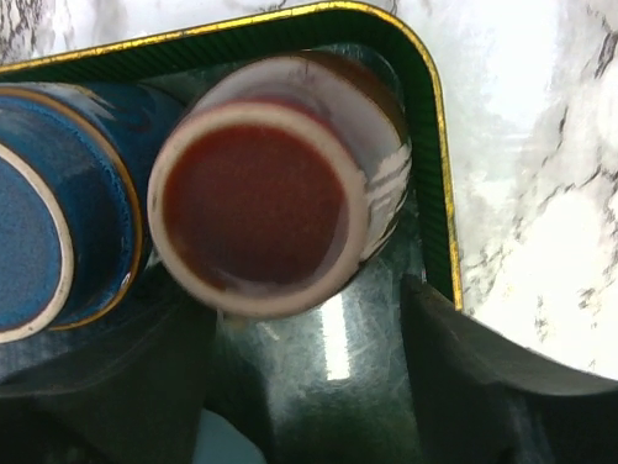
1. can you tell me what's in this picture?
a gripper is reaching over a dark green, gold-edged tray holding some pottery, including a blue piece and a brown and white one, on a marble-patterned surface.
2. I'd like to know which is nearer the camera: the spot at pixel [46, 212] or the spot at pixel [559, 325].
It's the spot at pixel [46, 212].
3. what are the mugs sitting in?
a green tray with a gold rim
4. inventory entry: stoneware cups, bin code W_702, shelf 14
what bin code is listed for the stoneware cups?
the bin code is W_702.
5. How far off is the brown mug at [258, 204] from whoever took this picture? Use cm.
I'd estimate 8.9cm.
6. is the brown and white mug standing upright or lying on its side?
not upright, its base is facing the camera
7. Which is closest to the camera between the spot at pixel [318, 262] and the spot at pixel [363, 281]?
The spot at pixel [318, 262] is closest.
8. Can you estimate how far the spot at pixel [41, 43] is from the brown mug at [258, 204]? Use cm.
That's roughly 13.8cm.
